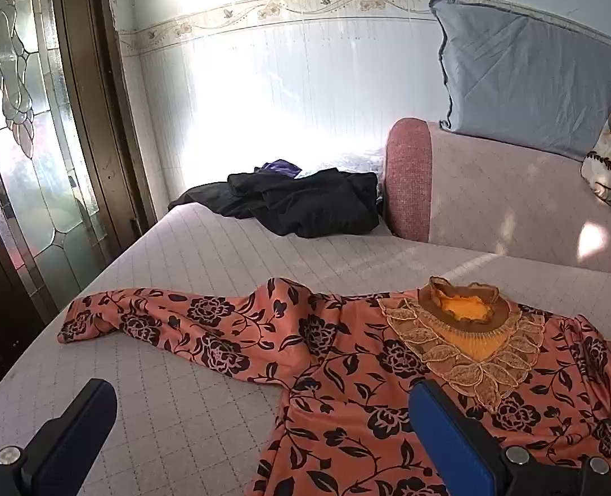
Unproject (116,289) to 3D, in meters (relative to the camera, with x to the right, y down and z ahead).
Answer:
(-0.353, 0.073, 0.576)

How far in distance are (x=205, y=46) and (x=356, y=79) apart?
0.49 metres

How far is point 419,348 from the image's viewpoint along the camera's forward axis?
437 mm

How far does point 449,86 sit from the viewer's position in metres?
0.75

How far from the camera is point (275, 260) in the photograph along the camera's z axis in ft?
2.11

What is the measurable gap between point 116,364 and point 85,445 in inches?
16.14

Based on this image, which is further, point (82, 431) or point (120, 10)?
point (120, 10)

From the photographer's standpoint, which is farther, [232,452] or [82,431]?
[232,452]

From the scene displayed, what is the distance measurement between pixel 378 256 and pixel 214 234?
13.64 inches

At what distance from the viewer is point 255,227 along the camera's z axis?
74.2 cm

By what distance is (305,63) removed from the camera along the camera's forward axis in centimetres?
91.6

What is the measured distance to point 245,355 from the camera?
0.42 meters

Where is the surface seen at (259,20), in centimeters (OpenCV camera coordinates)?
(-11.3, -69.1, 87.3)

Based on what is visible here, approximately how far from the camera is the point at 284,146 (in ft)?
3.51

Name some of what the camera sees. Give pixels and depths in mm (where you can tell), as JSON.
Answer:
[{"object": "pale quilted bed", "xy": [177, 401], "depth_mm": 366}, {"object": "stained-glass door", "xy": [8, 91]}]

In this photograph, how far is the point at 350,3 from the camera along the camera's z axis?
791mm

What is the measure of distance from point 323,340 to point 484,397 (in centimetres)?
22.7
